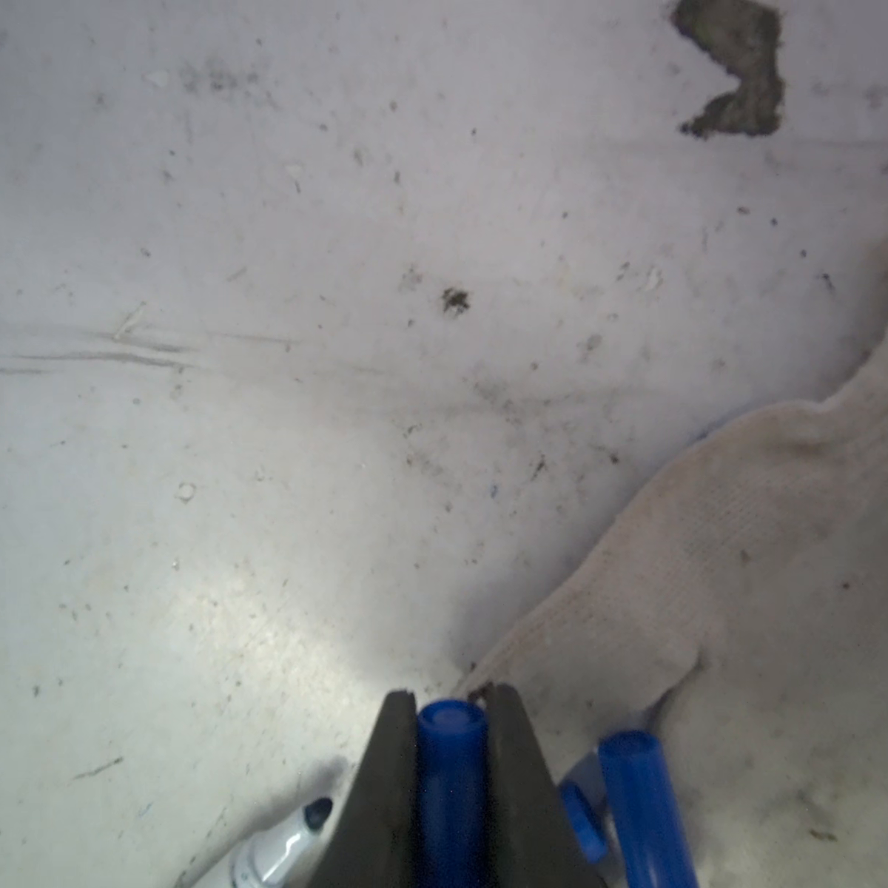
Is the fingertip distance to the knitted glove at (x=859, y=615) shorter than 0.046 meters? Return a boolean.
false
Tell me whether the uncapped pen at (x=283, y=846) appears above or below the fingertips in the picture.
below
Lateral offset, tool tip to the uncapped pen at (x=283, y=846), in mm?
34 millimeters to the left
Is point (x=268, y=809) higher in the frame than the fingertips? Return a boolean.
false
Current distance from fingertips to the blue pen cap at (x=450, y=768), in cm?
approx. 1.7 centimeters
